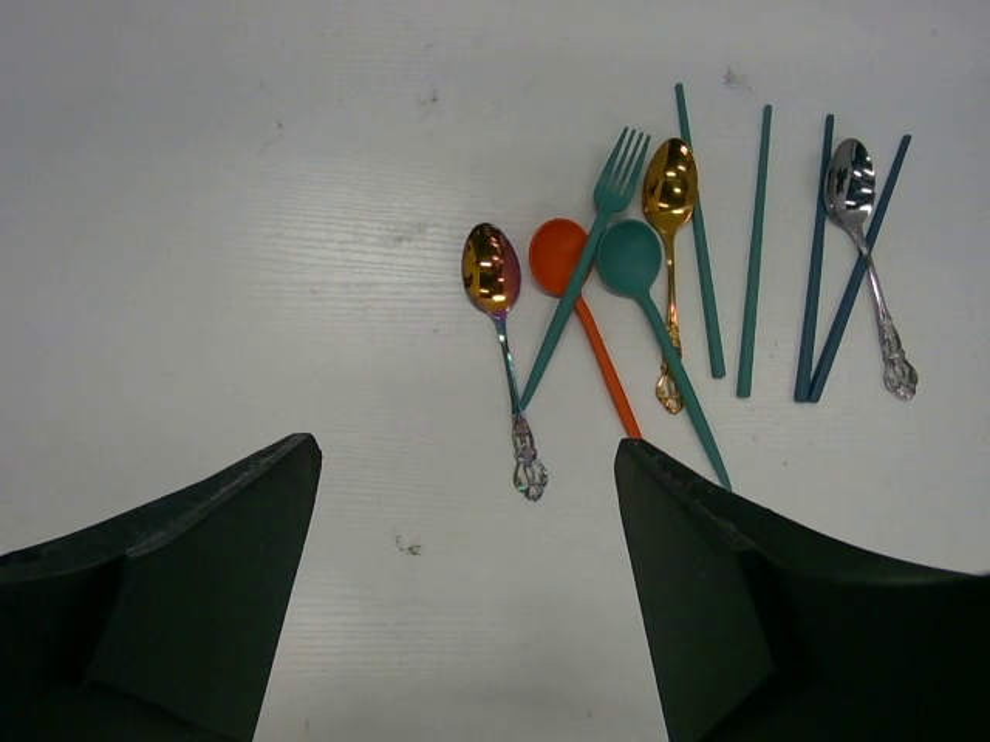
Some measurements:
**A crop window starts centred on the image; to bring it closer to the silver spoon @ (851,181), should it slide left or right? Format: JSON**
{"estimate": "right"}

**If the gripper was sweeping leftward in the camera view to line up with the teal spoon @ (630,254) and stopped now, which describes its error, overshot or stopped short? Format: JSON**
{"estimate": "overshot"}

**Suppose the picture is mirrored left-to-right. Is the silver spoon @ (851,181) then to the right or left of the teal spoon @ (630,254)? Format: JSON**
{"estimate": "left"}

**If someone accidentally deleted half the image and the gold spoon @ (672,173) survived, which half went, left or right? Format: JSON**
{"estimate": "left"}

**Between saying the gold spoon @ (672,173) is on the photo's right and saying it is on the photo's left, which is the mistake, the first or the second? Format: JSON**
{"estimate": "the second"}

